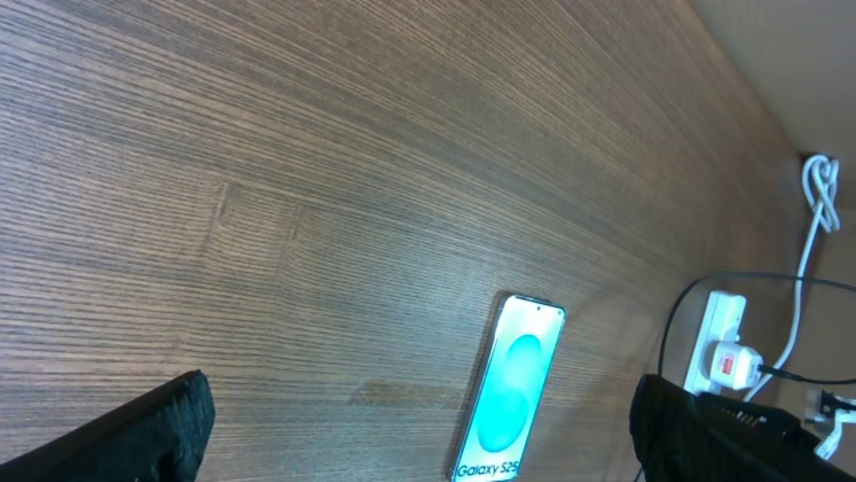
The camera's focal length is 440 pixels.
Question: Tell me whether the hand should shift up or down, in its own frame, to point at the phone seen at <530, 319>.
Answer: down

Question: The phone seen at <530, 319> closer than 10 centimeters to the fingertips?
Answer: no

